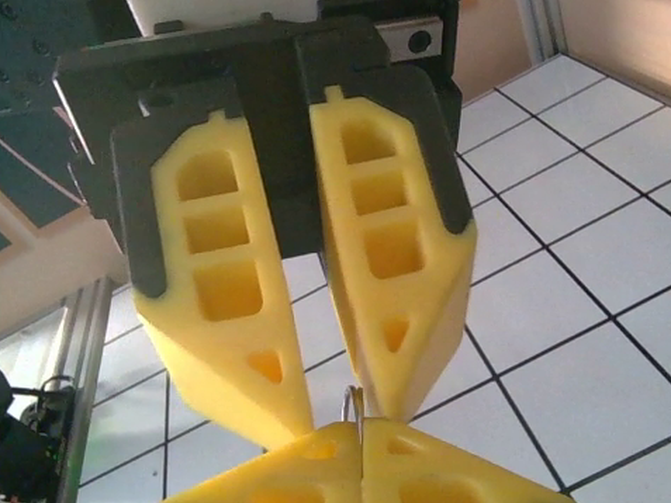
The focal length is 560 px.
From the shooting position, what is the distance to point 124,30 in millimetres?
196

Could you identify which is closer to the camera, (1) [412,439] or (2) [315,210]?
(1) [412,439]

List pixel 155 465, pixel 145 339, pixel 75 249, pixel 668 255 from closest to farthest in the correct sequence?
1. pixel 668 255
2. pixel 155 465
3. pixel 145 339
4. pixel 75 249

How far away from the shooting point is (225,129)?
11.2 cm

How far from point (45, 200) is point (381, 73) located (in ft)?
2.461

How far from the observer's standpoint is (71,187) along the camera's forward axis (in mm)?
750

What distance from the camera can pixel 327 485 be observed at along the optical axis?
0.070 metres

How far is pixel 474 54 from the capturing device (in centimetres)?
76.9

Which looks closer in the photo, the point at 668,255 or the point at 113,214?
the point at 113,214

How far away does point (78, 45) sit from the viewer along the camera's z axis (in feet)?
0.617

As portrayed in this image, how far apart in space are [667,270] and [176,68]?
1.415 feet

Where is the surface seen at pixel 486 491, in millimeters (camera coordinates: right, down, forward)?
(18, 29, 68)

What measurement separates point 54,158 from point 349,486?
2.514 feet

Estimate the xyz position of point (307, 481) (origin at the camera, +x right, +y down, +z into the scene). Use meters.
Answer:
(-0.004, 0.029, 0.071)

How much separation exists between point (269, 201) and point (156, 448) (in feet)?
1.525

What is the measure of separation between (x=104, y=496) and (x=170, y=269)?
1.688 ft

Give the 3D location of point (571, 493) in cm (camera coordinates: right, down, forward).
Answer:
(15.0, 15.3, 34.6)

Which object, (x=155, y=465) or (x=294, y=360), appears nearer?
(x=294, y=360)

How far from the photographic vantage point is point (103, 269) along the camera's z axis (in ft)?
2.715

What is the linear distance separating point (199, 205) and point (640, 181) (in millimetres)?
512

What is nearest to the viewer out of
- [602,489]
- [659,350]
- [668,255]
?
[602,489]

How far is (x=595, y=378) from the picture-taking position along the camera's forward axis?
0.393 meters

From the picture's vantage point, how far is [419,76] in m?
0.118
